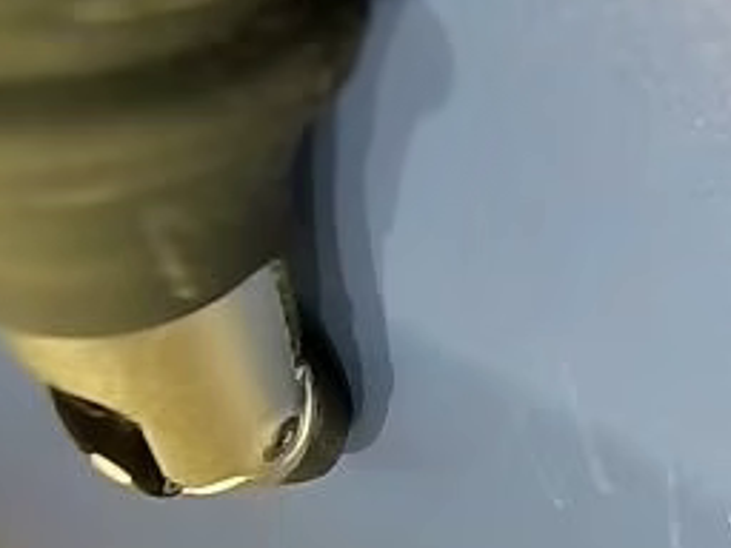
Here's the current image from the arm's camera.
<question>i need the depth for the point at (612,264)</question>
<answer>I'd estimate 7.4 cm.</answer>
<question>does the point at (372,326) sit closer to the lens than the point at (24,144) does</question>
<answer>No</answer>
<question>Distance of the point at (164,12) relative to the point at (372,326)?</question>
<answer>It's about 4.8 cm.</answer>
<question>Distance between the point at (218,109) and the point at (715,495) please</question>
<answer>~5.8 cm</answer>
